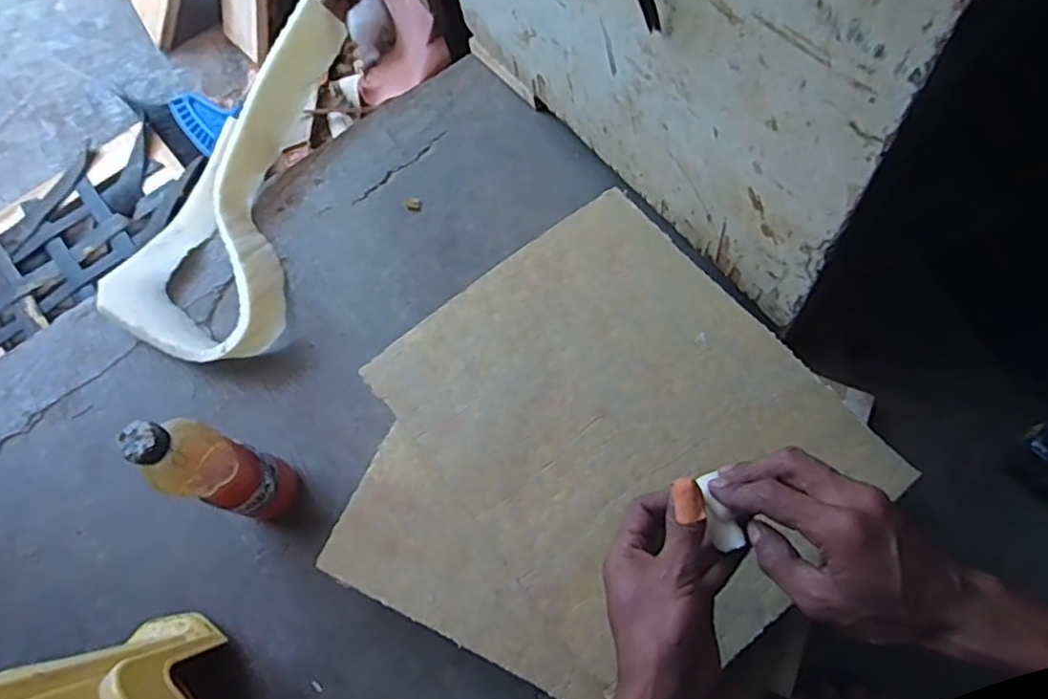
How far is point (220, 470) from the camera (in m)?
0.574
